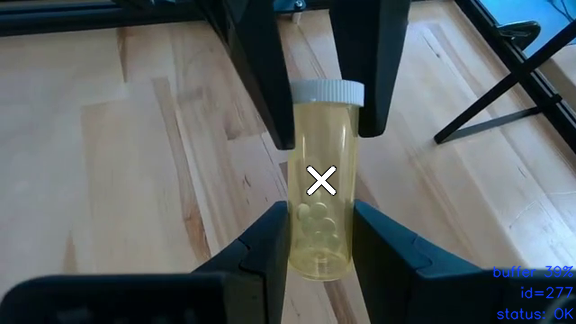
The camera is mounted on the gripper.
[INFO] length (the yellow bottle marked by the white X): 64 mm
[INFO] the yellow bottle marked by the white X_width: 23 mm
